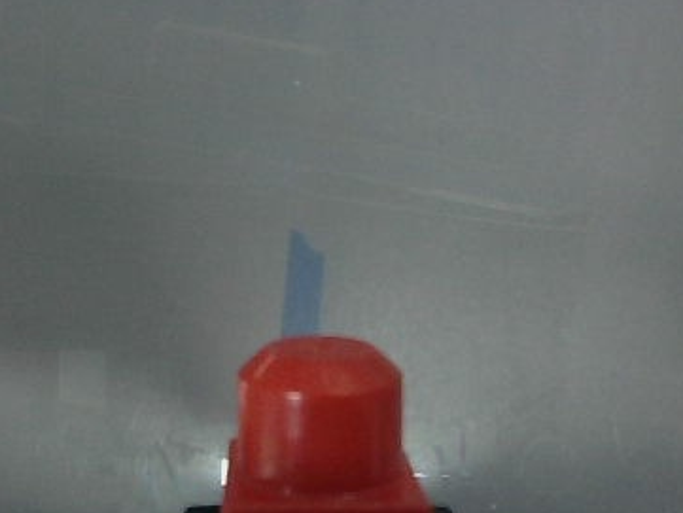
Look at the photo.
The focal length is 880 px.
Depth-wise, the spot at pixel (468, 239) exceeds the red block at (322, 491) by 107 mm.
The spot at pixel (252, 224) lies at roughly 231 mm from the camera.
The red block at (322, 491) and the spot at pixel (434, 300) are 112 mm apart.
The spot at pixel (139, 4) appears at a camera distance of 222 mm.
The spot at pixel (437, 103) and the spot at pixel (139, 4) sit about 84 mm from each other.
The spot at pixel (468, 239) lies at a distance from the spot at pixel (330, 120) of about 50 mm.
